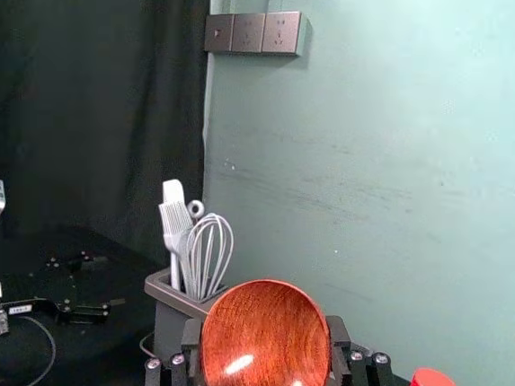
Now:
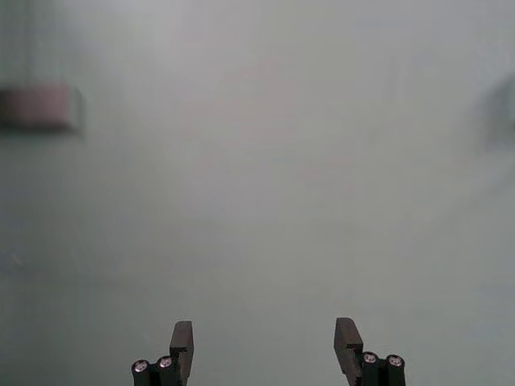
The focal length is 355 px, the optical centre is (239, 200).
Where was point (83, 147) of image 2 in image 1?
[304, 75]
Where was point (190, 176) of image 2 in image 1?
[411, 110]
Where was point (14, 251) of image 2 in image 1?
[233, 161]
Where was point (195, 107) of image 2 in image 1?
[431, 38]
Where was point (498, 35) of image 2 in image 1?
out of view
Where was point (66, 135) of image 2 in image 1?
[291, 61]
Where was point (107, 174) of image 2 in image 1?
[325, 102]
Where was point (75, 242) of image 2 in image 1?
[286, 160]
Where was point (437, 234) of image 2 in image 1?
out of view
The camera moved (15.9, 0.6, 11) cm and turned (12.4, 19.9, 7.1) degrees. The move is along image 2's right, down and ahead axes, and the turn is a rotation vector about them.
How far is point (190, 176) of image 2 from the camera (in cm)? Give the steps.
Match in image 1: (411, 110)
Lens distortion: small
With the camera's turn undone = (411, 110) rotated by (-12.4, -19.9, -7.1) degrees = (267, 183)
Shift in x = 267 - 190 = 77 px
Pixels from centre = 267 - 239 = 28 px
Depth = (focal length · move right - pixels from centre · move ahead) / shift = (355 · 15.9 - 28 · 11) / 77 = (5644.5 - 308) / 77 = 5336.5 / 77 = 69.3 cm
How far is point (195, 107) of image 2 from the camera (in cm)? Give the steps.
Match in image 1: (431, 38)
Lens distortion: small
With the camera's turn undone = (431, 38) rotated by (-12.4, -19.9, -7.1) degrees = (272, 124)
Shift in x = 272 - 195 = 77 px
Pixels from centre = 272 - 239 = 33 px
Depth = (focal length · move right - pixels from centre · move ahead) / shift = (355 · 15.9 - 33 · 11) / 77 = (5644.5 - 363) / 77 = 5281.5 / 77 = 68.6 cm
